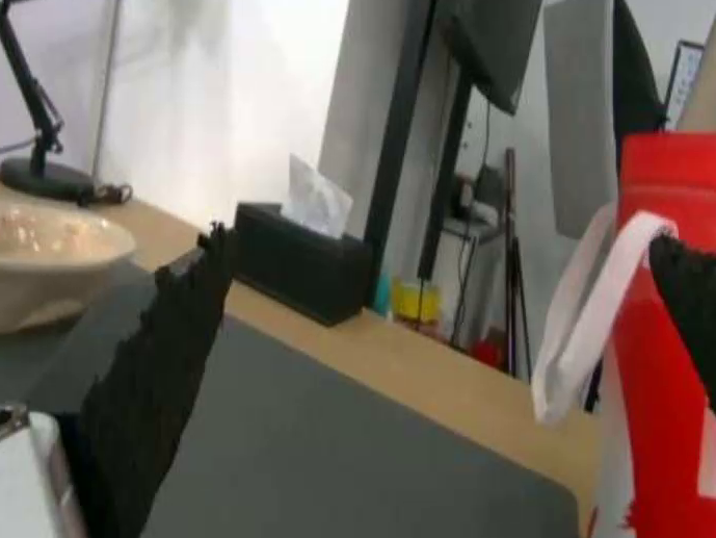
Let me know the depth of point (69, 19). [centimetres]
116.3
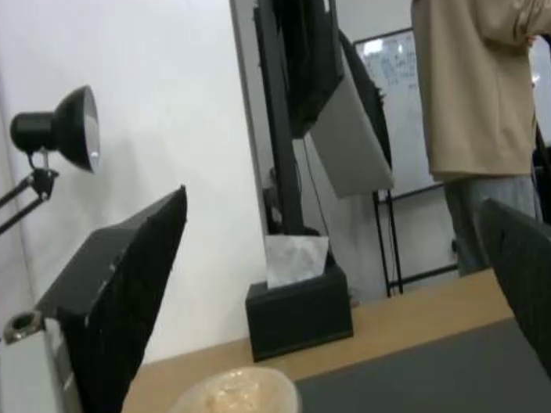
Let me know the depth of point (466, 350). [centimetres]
57.2
